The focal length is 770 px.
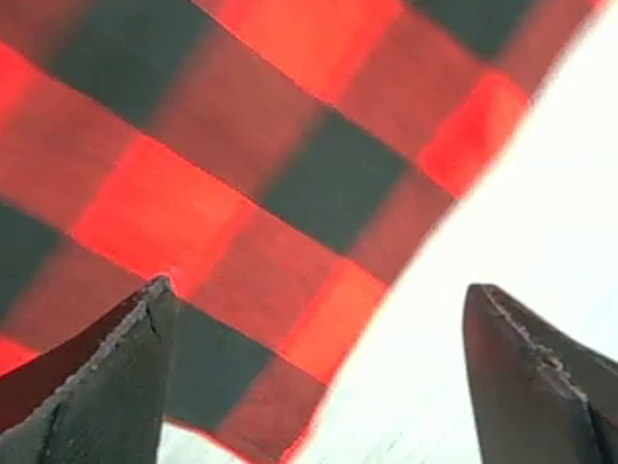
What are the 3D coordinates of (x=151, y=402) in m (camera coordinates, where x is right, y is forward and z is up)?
(-0.026, 0.129, -0.028)

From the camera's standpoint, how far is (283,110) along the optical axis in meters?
0.240

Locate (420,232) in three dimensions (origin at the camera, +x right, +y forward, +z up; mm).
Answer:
(39, 265, 0)

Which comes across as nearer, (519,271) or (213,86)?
(213,86)

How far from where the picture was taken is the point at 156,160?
0.774ft

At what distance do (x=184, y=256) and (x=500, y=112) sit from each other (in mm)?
115

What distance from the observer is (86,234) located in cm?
23.9

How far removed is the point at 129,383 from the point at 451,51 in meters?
0.168

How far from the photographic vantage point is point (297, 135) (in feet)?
0.798

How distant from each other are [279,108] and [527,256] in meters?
0.109

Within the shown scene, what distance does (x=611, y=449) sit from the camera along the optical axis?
75 millimetres

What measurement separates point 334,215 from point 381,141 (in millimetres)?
29

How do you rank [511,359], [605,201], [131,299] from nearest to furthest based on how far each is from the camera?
[511,359], [131,299], [605,201]

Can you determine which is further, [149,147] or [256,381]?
[256,381]

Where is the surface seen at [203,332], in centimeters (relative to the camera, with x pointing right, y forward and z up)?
(-3.5, 26.0, -3.3)

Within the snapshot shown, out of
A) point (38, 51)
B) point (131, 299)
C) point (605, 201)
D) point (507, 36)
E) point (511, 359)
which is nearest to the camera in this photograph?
point (511, 359)

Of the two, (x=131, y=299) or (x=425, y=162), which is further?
(x=425, y=162)

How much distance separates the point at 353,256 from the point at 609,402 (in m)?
0.176

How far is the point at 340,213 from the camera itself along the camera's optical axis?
0.255 meters

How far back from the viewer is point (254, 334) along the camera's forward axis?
26.4 cm

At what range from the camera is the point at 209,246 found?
9.83 inches

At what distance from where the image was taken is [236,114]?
237 mm

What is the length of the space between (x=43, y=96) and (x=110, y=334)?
0.129m
